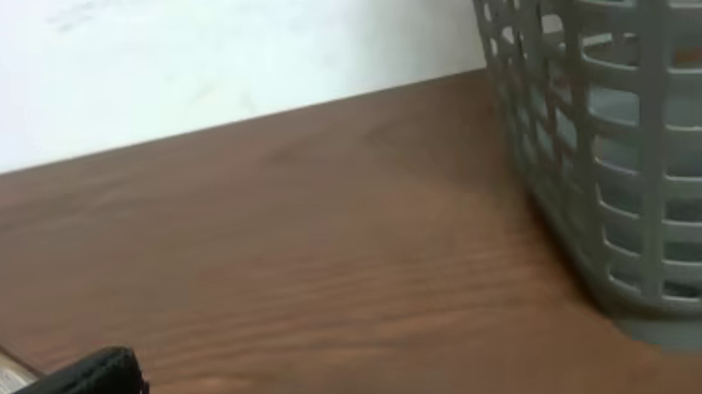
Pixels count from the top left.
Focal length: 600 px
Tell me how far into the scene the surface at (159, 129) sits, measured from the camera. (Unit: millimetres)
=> Close to 632 mm.
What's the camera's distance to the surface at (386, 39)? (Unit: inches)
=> I'd estimate 23.7 in.
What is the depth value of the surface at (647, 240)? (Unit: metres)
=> The camera is 0.232 m from the surface at (647, 240).
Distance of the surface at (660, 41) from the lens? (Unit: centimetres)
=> Approximately 17.0 cm.
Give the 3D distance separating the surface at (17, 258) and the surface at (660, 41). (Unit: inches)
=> About 18.9 in apart.
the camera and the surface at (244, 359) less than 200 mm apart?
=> No
